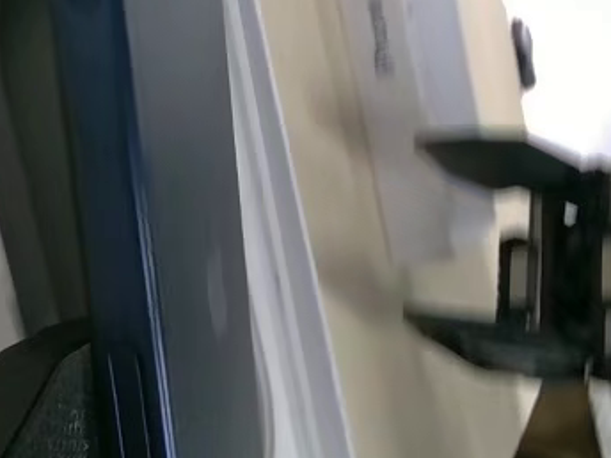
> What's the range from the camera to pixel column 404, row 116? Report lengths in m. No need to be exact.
Maybe 0.34m.
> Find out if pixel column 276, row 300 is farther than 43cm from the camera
No
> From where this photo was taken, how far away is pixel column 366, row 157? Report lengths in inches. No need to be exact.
I'd say 12in.
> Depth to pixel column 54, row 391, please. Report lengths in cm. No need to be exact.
Roughly 7cm from the viewpoint.
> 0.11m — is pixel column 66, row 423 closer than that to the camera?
Yes
